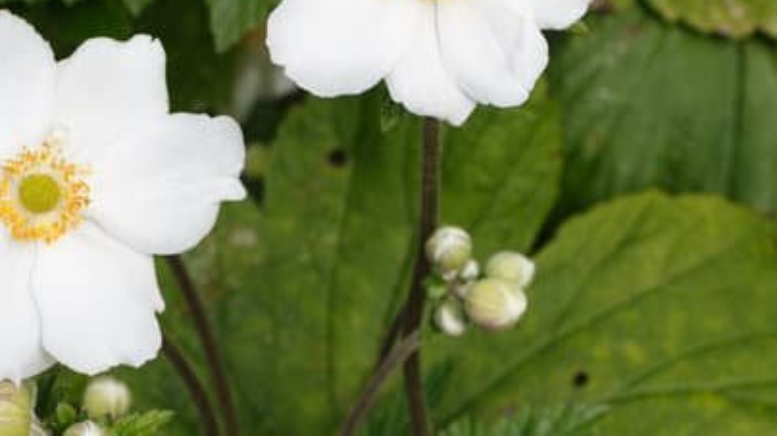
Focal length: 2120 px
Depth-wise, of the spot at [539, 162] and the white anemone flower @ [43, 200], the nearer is the white anemone flower @ [43, 200].
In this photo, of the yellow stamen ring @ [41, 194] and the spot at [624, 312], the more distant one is the spot at [624, 312].
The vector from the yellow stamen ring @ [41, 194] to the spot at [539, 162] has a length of 17 centimetres.
